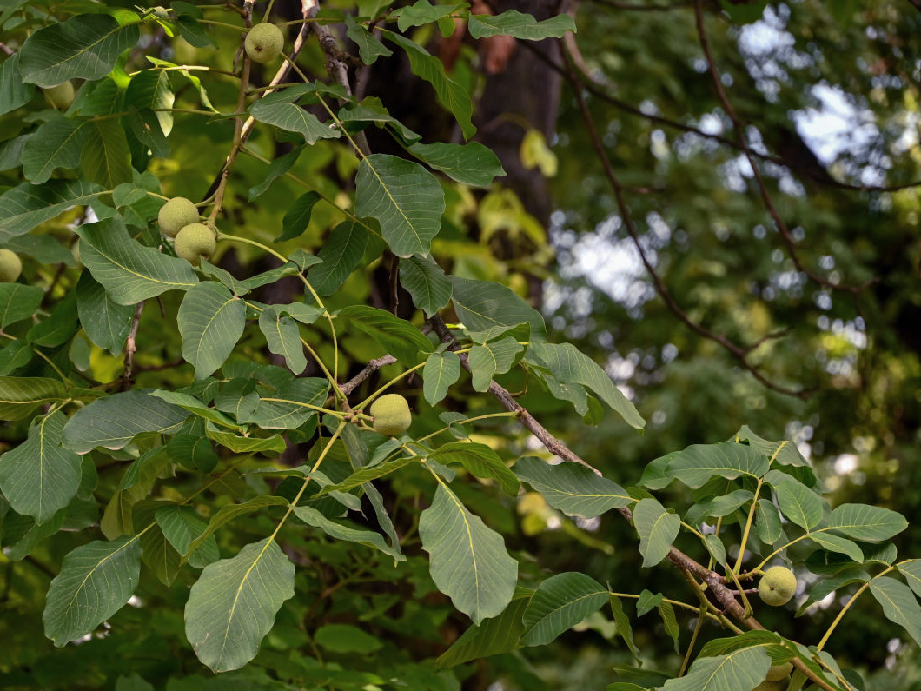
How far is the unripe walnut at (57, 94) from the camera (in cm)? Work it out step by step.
Edge pixels: (47, 99), (74, 88)
Real span ≈ 3.4 cm
Apparent span = √((74 − 47)² + (99 − 88)²) = 29 px
Focal length ≈ 2460 px
Distance = focal length × real span / apparent span = 2460 × 3.4 / 29 = 288.4 cm
